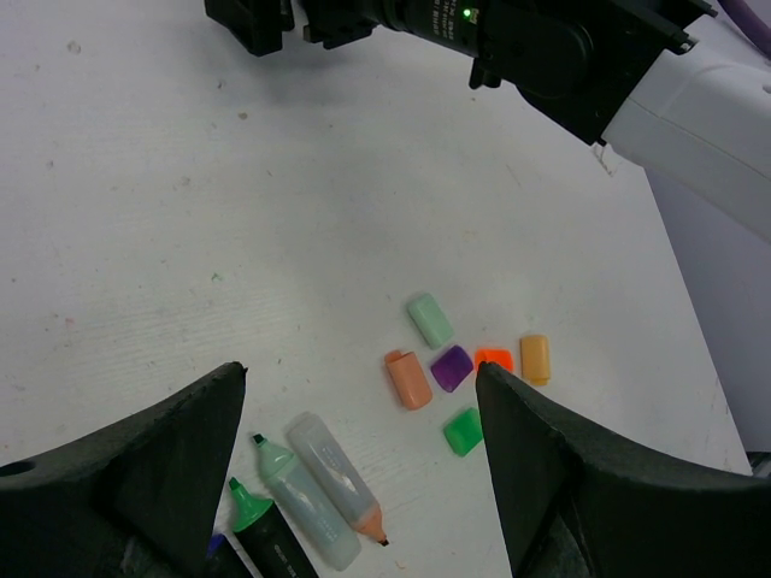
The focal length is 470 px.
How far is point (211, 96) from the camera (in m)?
0.335
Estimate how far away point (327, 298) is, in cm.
34.6
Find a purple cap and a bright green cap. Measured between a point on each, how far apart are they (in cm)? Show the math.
Purple cap: pixel (453, 366), depth ≈ 37.7 cm
Bright green cap: pixel (464, 430), depth ≈ 37.0 cm
Difference in the image plane ≈ 5.0 cm
Depth difference = 37.7 - 37.0 = 0.7 cm
Total distance = √(difference in the image plane² + depth difference²) = √(5.0² + 0.7²) = 5.0 cm
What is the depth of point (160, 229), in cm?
29.7
